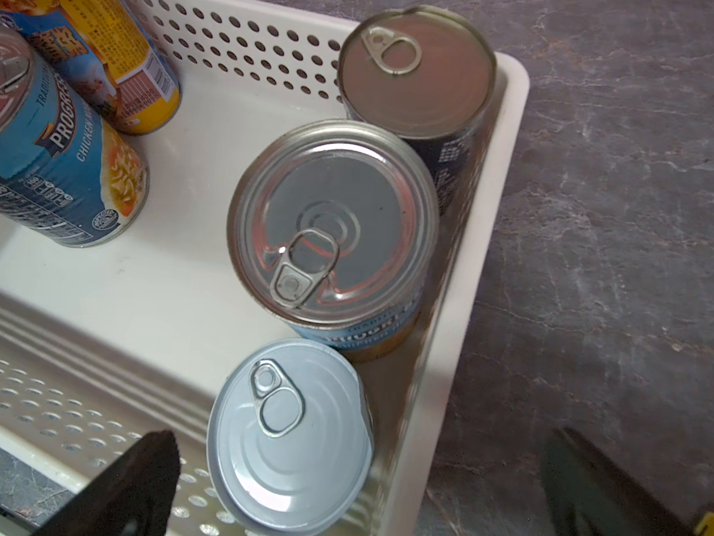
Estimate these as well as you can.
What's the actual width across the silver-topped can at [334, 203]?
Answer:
8.6 cm
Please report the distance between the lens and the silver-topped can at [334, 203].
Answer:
16.5 cm
